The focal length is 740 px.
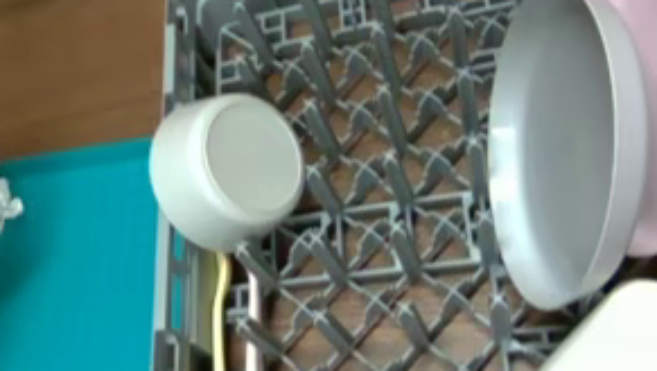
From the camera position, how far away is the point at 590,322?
16.90 inches

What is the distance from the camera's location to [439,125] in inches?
23.72

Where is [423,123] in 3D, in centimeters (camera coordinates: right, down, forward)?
(7.0, -4.8, 60.2)

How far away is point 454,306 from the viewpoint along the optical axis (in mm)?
535

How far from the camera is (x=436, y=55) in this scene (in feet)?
2.040

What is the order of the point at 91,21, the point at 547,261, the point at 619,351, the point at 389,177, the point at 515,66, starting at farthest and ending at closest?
the point at 91,21 > the point at 389,177 > the point at 515,66 > the point at 547,261 > the point at 619,351

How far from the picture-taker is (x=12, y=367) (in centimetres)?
60.4

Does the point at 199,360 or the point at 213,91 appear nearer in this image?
the point at 199,360

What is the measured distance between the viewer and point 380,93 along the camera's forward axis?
0.578 metres

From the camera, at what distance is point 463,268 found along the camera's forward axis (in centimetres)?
54.4

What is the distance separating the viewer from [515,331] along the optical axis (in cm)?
51.5

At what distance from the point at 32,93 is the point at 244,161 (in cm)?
35.1

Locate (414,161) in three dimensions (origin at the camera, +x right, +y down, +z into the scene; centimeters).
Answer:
(6.3, -1.8, 59.4)

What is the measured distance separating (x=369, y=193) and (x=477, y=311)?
121 millimetres

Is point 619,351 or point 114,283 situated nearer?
point 619,351

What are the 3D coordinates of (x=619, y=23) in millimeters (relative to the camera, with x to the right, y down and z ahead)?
(136, -77, 389)

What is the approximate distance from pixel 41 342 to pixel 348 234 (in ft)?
0.936

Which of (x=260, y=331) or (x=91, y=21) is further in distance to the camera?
(x=91, y=21)

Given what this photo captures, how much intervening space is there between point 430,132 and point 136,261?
10.45 inches

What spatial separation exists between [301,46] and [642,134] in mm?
348

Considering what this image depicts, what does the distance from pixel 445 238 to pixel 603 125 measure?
159mm

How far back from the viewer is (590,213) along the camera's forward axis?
1.432 feet

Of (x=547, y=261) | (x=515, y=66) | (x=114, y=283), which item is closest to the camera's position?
(x=547, y=261)
